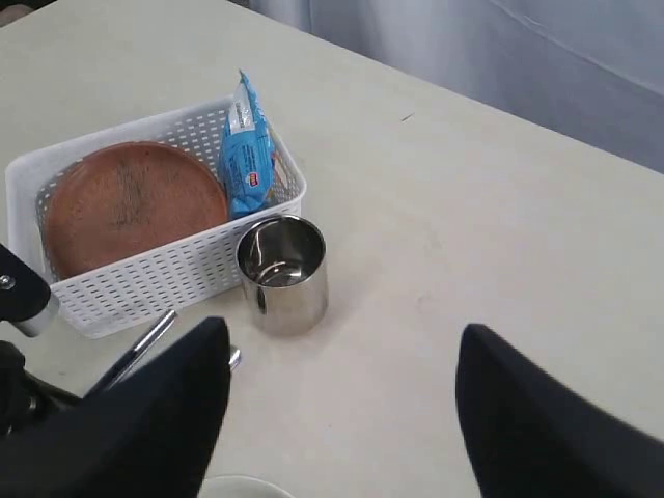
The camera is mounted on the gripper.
Question: closer to camera: the spot at pixel 127,365 or the spot at pixel 349,175?
Answer: For the spot at pixel 127,365 versus the spot at pixel 349,175, closer to the camera is the spot at pixel 127,365.

Question: closer to camera: the spot at pixel 651,78 or the spot at pixel 441,324?
Answer: For the spot at pixel 651,78 versus the spot at pixel 441,324, closer to the camera is the spot at pixel 441,324.

Question: How far is the reddish-brown round plate at 131,203 from me, looking through this camera (m)?
Answer: Seen from the camera, the reddish-brown round plate at 131,203 lies at a depth of 0.449 m.

Question: Depth estimate for the spot at pixel 231,267, please. Answer in m.
Answer: In camera coordinates, the spot at pixel 231,267 has a depth of 0.425 m.

Question: What depth would a depth sensor at the camera report for the spot at pixel 130,243 (m)?
Answer: The spot at pixel 130,243 is at a depth of 0.438 m.

